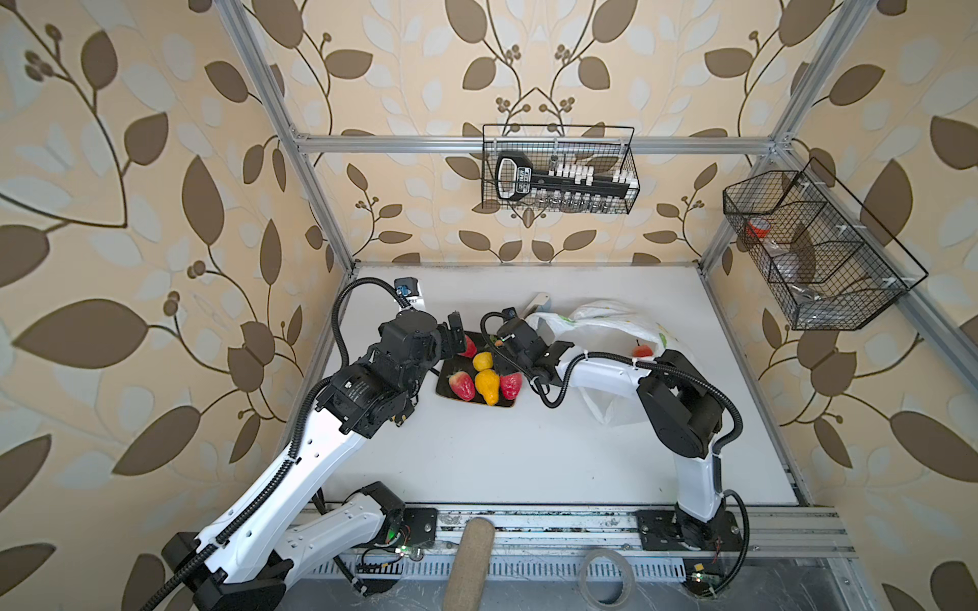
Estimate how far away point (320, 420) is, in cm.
44.7
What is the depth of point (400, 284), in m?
0.575
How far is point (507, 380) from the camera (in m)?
0.901
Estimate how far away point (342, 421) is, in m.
0.441
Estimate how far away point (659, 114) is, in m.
0.894
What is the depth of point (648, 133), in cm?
93.3
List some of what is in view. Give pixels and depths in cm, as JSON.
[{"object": "red item in basket", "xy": [758, 227], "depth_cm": 89.9}, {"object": "black socket tool set", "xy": [577, 186], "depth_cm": 83.6}, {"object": "cardboard tube roll", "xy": [468, 571], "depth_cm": 67.9}, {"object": "rear wire basket", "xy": [517, 175], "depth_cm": 85.0}, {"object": "side wire basket", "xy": [830, 265], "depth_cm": 74.1}, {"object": "tape roll", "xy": [628, 574], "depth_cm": 71.8}]
